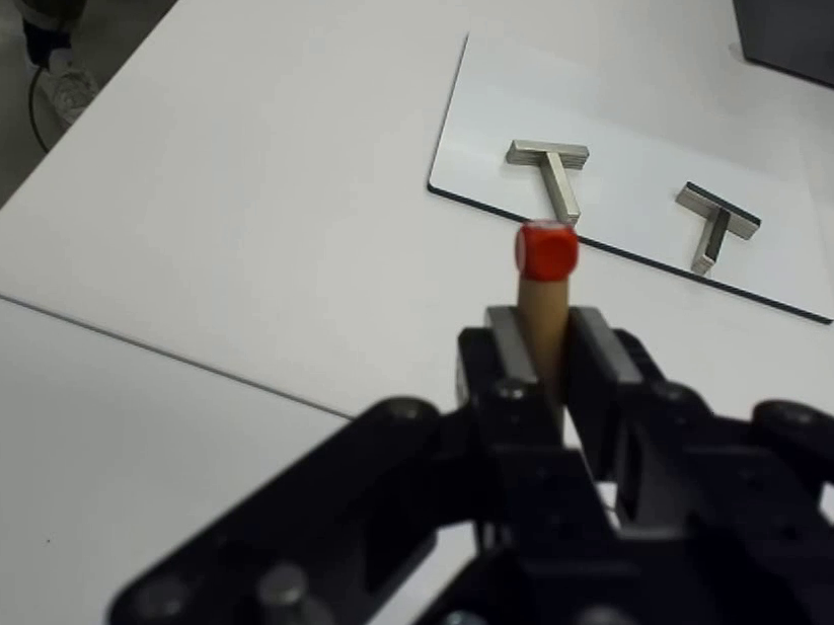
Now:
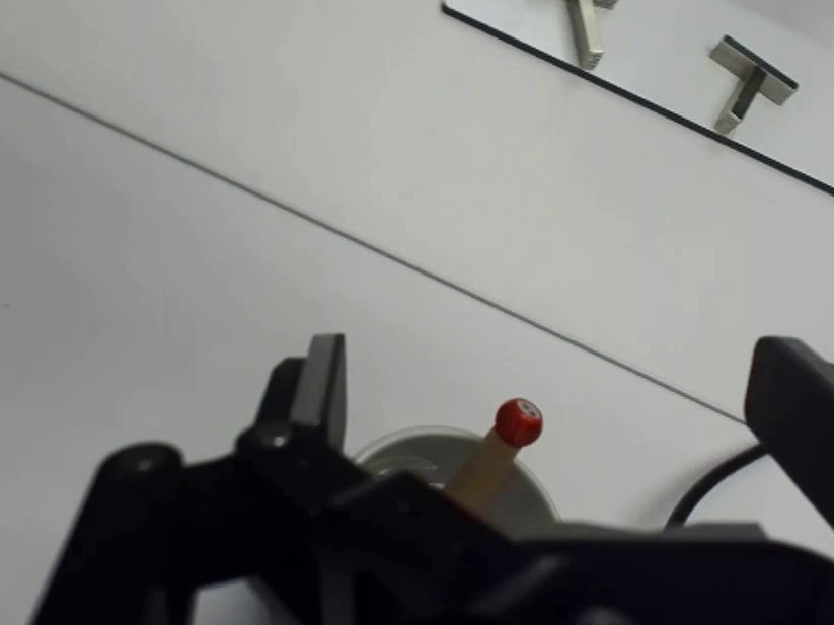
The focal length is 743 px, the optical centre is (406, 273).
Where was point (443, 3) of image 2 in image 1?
[428, 183]
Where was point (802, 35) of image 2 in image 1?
[755, 171]
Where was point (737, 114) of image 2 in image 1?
[710, 256]
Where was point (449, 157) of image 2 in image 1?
[452, 331]
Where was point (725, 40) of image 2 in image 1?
[687, 186]
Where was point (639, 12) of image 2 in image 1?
[608, 170]
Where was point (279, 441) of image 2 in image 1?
on the gripper
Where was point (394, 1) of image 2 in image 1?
[384, 188]
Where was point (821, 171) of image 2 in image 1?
[796, 298]
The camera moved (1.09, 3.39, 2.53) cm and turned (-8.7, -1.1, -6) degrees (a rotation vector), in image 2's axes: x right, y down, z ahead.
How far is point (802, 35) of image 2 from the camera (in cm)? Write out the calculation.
In image 1: (755, 171)
Lens distortion: small
Corrected for the turn = (755, 171) rotated by (8.7, 1.1, 6) degrees = (798, 91)
Parallax in y = 91 - 35 = 56 px
Pixels from centre = 91 - 273 = -182 px
Depth = (focal length * move down - pixels from centre * move ahead) / parallax = (743 * 3.39 - (-182) * 2.53) / 56 = (2518.77 - (-460.46)) / 56 = 2979.23 / 56 = 53.2 cm
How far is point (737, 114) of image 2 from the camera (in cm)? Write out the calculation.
In image 1: (710, 256)
Lens distortion: small
Corrected for the turn = (710, 256) rotated by (8.7, 1.1, 6) degrees = (737, 175)
Parallax in y = 175 - 114 = 61 px
Pixels from centre = 175 - 273 = -98 px
Depth = (focal length * move down - pixels from centre * move ahead) / parallax = (743 * 3.39 - (-98) * 2.53) / 61 = (2518.77 - (-247.94)) / 61 = 2766.71 / 61 = 45.4 cm
